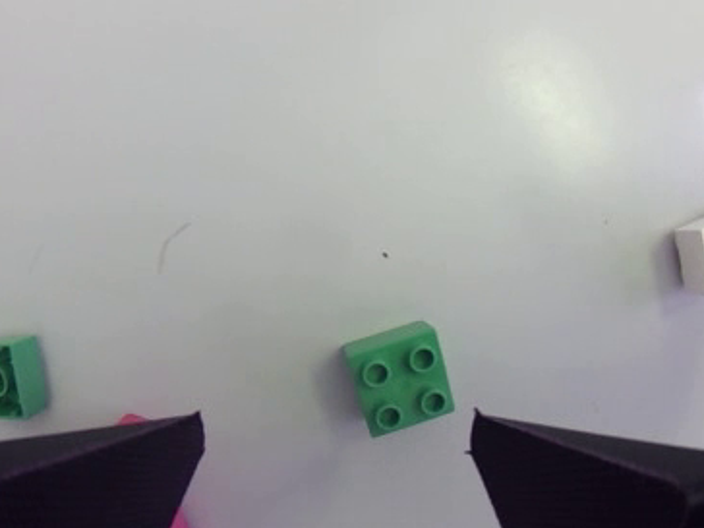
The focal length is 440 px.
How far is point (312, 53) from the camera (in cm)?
14.8
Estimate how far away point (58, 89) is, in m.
0.145
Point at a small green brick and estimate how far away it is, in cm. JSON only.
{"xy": [395, 383], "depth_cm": 14.7}
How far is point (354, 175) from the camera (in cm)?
15.5
